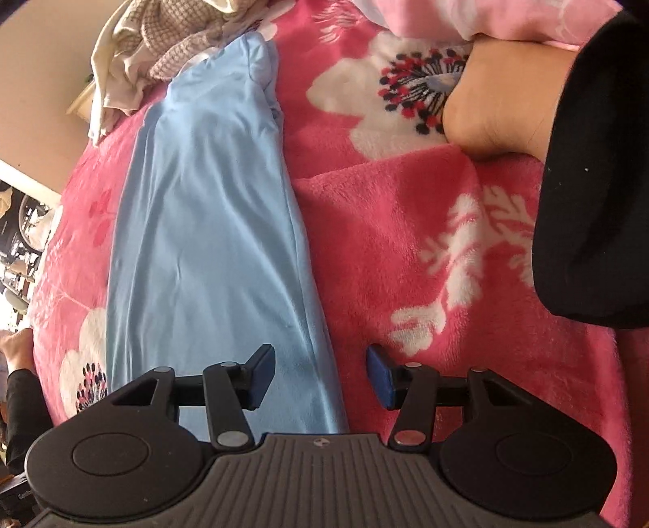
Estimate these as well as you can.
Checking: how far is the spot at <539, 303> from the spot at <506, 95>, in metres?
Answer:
Close to 0.131 metres.
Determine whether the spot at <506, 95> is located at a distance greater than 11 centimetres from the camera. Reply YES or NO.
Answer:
YES.
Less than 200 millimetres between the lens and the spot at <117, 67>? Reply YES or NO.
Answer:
NO.
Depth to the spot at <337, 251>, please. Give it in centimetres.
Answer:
I'd say 18.3 centimetres.
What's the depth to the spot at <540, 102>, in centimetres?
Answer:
Roughly 11.7 centimetres from the viewpoint.
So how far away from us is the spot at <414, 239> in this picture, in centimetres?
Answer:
About 16.5 centimetres from the camera.
